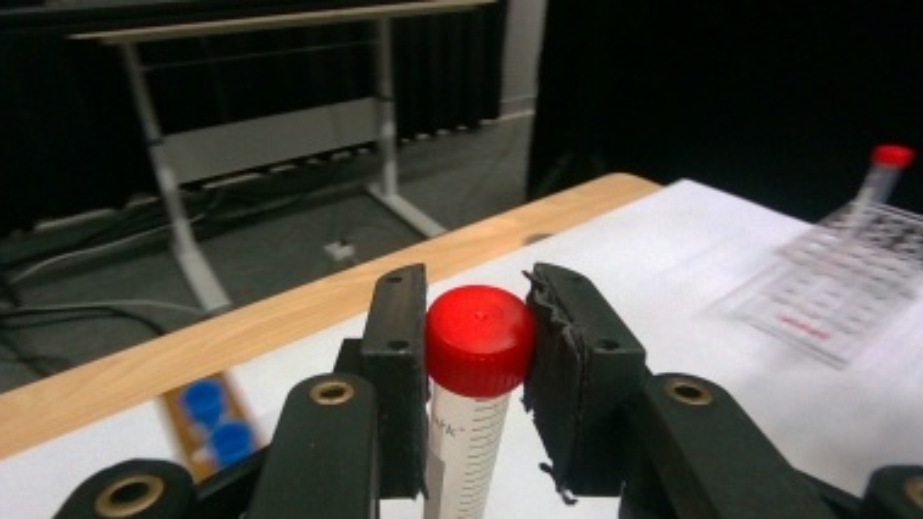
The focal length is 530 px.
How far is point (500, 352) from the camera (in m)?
0.086
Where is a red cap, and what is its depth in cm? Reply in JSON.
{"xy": [480, 325], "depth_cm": 8.9}
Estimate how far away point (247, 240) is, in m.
1.786
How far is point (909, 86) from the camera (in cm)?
82.0
